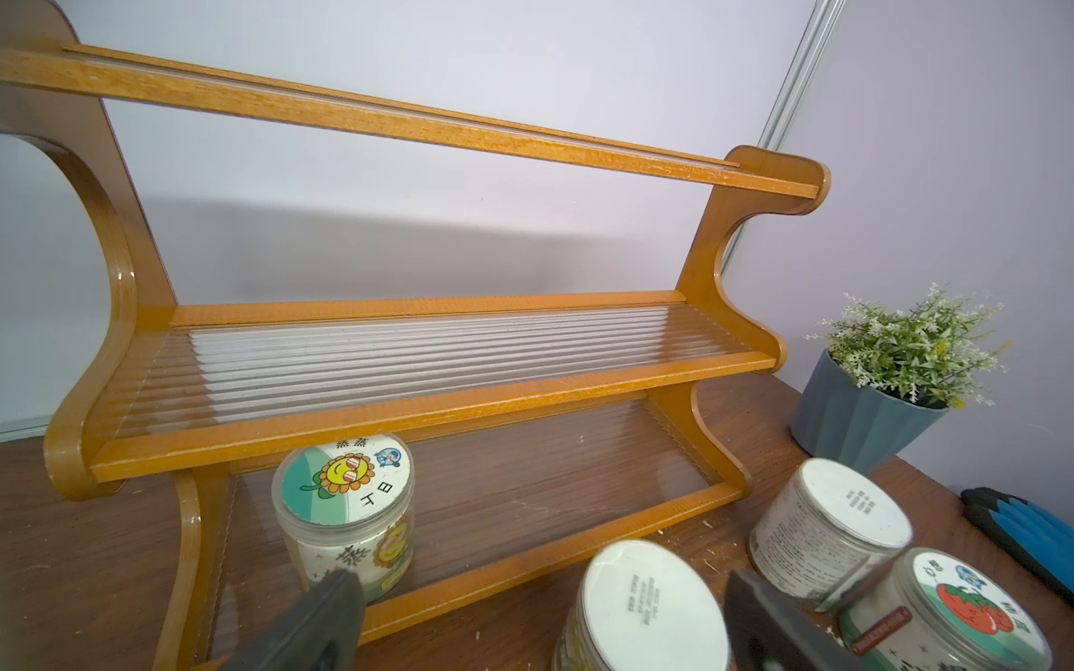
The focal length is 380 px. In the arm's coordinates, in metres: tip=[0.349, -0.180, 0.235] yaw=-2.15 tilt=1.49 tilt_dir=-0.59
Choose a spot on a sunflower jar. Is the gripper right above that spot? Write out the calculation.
Sunflower jar: at (348, 511)
Spot straight below the gripper: below the image
Offset right in the image ~ -0.097 m
Offset up in the image ~ 0.094 m
Image right, in the arm's axes = (cos(yaw), sin(yaw)) = (cos(-2.15), sin(-2.15)) = (-0.547, -0.837)
Image up, in the arm's axes = (-sin(yaw), cos(yaw)) = (0.837, -0.547)
Move = offset right * image right + offset up * image up = -0.097 * (-0.547, -0.837) + 0.094 * (0.837, -0.547) = (0.132, 0.030) m
Target = tip + move = (0.349, -0.180) + (0.132, 0.030) = (0.481, -0.150) m
Distance to move = sqrt(0.132**2 + 0.030**2) = 0.135 m
Lined up (within 0.02 m)? 0.135 >= 0.02, so no
